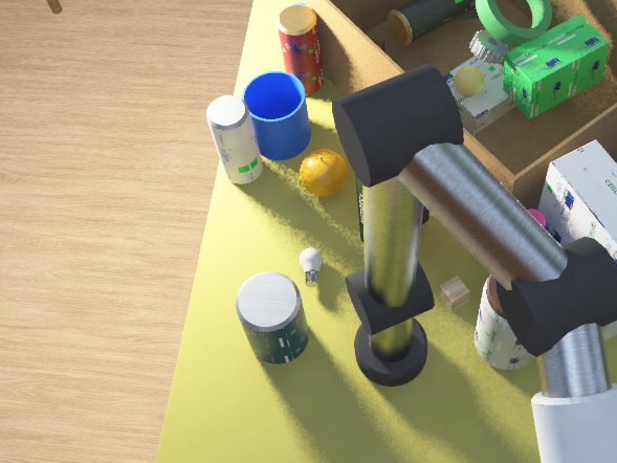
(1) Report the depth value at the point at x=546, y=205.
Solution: roughly 98.4 centimeters
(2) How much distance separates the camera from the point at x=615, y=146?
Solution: roughly 108.7 centimeters
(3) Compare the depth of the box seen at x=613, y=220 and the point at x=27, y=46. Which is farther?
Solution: the point at x=27, y=46
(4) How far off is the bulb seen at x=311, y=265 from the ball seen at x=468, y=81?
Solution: roughly 31.8 centimeters
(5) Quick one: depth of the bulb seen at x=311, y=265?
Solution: roughly 109.0 centimeters
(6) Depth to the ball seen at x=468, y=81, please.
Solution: roughly 113.3 centimeters
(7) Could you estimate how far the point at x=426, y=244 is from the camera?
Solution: roughly 111.7 centimeters
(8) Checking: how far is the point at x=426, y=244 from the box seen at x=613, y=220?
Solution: roughly 28.4 centimeters
